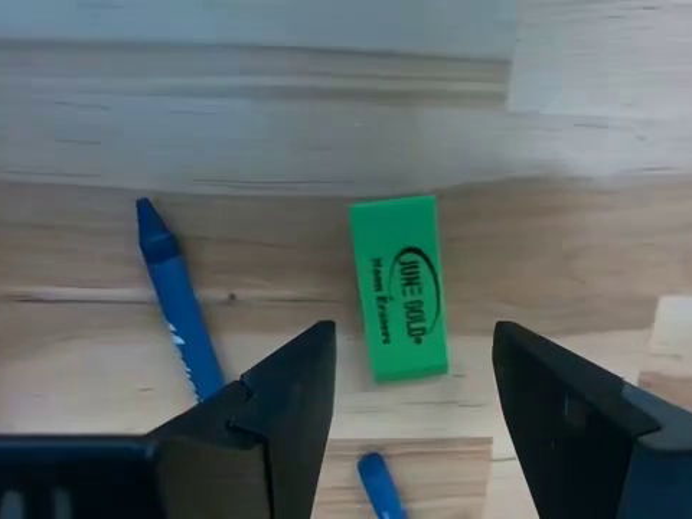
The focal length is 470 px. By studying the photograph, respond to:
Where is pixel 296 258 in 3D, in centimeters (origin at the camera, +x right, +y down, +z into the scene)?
(-1.2, 0.0, 11.4)

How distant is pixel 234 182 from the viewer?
109 mm

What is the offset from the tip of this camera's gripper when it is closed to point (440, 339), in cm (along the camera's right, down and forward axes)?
(0.5, 0.0, 0.5)

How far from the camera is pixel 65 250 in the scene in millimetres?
114

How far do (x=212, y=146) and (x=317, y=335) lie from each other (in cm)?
4.8

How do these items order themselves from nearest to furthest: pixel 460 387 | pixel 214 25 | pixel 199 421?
pixel 199 421, pixel 214 25, pixel 460 387

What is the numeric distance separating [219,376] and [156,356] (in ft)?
0.06

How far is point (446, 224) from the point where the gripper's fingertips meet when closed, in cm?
2.9

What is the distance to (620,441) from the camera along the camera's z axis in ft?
0.19

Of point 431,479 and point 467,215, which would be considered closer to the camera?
point 467,215

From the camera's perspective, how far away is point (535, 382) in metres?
0.08

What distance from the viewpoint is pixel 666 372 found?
0.12 m

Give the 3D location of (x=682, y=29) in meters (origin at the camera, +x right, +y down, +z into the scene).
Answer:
(0.075, -0.051, 0.098)

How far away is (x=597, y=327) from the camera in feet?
0.39

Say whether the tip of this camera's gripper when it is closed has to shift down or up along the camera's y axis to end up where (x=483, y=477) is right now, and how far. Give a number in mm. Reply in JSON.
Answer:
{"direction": "down", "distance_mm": 44}

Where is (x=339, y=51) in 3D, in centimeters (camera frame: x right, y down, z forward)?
(-0.1, -4.5, 10.1)

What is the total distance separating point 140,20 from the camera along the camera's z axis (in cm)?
10.0

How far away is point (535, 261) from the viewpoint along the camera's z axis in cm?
11.4

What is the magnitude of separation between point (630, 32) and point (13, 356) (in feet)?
0.54

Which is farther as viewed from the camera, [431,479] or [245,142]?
[431,479]

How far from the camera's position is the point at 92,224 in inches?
4.42

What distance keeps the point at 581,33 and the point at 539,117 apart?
1.9 cm

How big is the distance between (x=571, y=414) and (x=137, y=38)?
110 mm

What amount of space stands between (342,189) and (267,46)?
34 mm

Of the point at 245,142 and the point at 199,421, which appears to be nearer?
the point at 199,421

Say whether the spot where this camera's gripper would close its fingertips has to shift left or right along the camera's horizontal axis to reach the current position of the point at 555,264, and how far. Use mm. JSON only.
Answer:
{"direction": "right", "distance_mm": 35}

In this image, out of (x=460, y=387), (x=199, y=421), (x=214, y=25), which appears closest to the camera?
(x=199, y=421)
